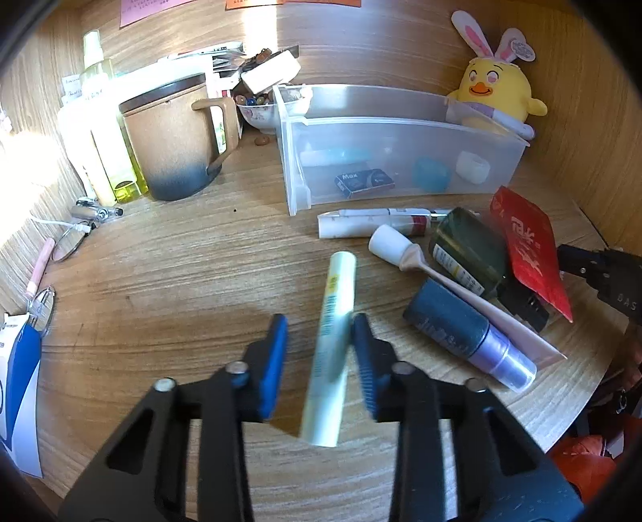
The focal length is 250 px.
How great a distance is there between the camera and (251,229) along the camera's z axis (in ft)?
0.600

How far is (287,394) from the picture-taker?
0.107 metres

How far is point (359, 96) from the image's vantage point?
26.1 centimetres

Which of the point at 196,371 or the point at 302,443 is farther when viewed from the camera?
the point at 196,371

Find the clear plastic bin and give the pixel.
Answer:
(401, 133)

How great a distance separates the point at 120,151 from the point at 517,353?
365 mm

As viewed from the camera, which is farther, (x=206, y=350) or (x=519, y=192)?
(x=519, y=192)

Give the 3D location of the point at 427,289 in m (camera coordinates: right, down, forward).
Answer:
(0.053, 0.014, 0.115)

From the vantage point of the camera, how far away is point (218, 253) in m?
0.168

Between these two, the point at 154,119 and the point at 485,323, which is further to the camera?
the point at 154,119

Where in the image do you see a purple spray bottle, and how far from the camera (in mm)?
(470, 333), 101 mm

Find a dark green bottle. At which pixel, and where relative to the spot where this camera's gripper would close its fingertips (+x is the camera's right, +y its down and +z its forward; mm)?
(470,249), offset (88, -41, -4)

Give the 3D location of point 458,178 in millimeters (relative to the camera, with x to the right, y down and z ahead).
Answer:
(133, -79, 203)

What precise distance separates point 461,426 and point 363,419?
5.6 cm

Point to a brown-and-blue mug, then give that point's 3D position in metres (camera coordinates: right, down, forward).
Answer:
[173,149], at (-0.128, -0.097, 0.171)

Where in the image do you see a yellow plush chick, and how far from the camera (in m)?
(498, 88), 0.247 m

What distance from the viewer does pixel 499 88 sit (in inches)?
9.65

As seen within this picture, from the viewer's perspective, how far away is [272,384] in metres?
0.076

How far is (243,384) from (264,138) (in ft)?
1.004

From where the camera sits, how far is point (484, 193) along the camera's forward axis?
22.5 centimetres

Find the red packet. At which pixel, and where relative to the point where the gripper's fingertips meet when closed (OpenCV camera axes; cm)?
(526,249), offset (12.6, -4.1, -1.8)

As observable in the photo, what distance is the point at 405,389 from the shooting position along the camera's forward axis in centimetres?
6.6

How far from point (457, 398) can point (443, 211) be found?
0.161 m
